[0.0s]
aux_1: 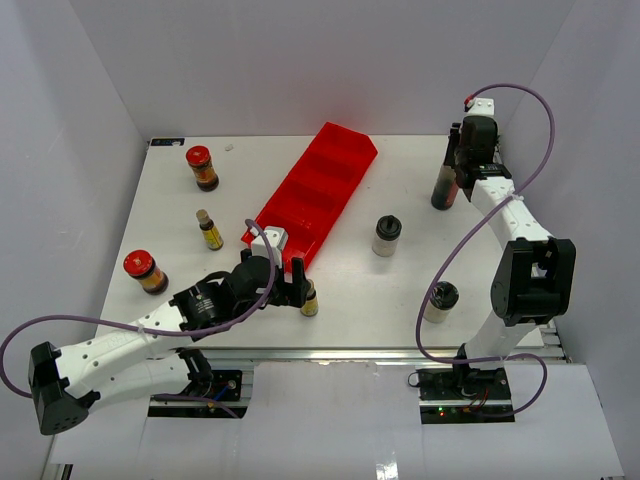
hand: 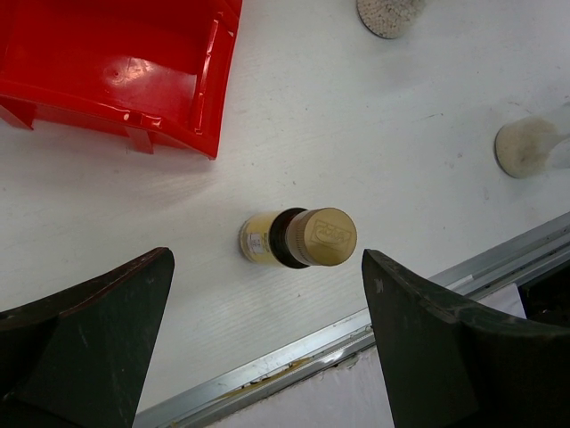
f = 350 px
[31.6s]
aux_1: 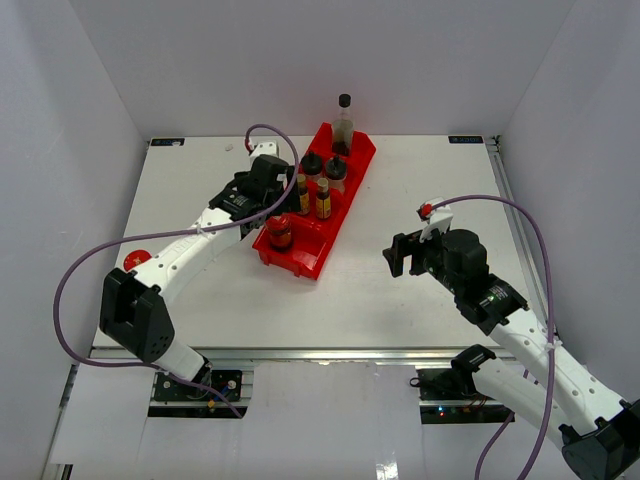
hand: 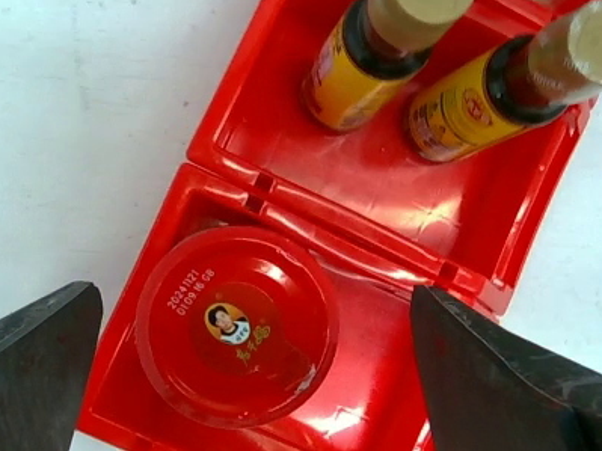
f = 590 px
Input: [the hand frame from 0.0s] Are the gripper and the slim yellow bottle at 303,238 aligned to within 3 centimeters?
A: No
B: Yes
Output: B: Yes
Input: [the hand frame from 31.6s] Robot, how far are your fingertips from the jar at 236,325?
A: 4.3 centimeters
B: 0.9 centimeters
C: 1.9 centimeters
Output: A: 4.3 centimeters
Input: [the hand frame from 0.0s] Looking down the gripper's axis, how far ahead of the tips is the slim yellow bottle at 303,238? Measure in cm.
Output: 1.4 centimeters
